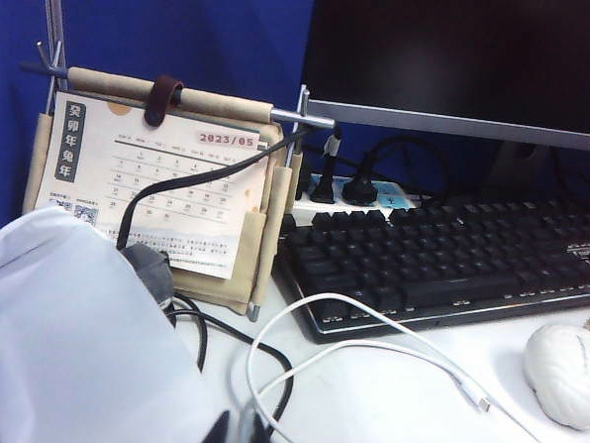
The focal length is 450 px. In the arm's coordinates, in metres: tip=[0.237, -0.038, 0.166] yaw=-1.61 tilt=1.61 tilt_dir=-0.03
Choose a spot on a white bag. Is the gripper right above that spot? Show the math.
White bag: pixel (69, 347)
Spot straight below the gripper: below the picture
Gap right in the picture ~ -0.095 m
Gap up in the picture ~ 0.116 m
Picture right, in the arm's axes = (cos(yaw), sin(yaw)) = (cos(-1.61), sin(-1.61)) = (-0.039, -0.999)
Picture up, in the arm's axes = (-sin(yaw), cos(yaw)) = (0.999, -0.039)
Move = gap right * picture right + gap up * picture up = -0.095 * (-0.039, -0.999) + 0.116 * (0.999, -0.039) = (0.120, 0.090) m
Goal = tip + move = (0.237, -0.038) + (0.120, 0.090) = (0.357, 0.052) m
Distance to move = sqrt(0.120**2 + 0.090**2) = 0.150 m
Lined up (within 0.02 m)? 0.150 >= 0.02, so no
